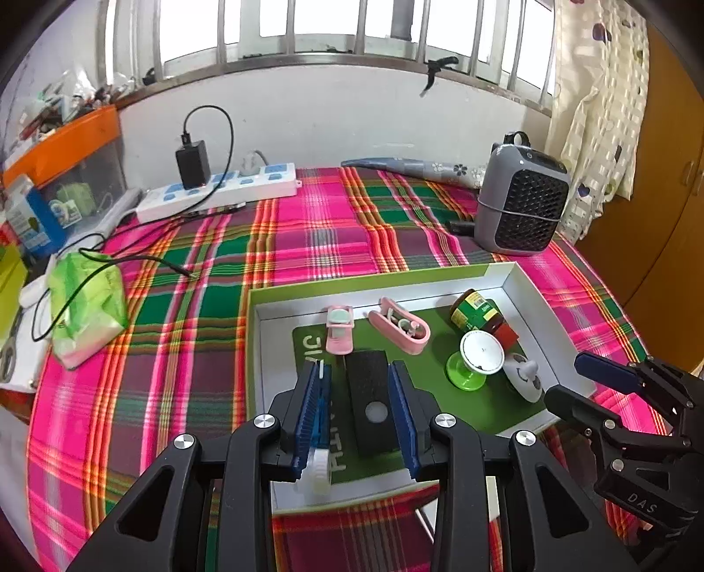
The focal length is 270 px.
What's the depth to the white box lid at <523, 291>?
21.8 centimetres
Does the charger at <193, 166> fall at a range of less than 60 centimetres from the camera? Return a boolean.
true
please estimate depth for the white panda dome at <526, 379>
15.7 centimetres
Find the depth of the point at <319, 78>.
40.0 centimetres
What distance is the red cap at <506, 336> from the camera at?
17.5 centimetres
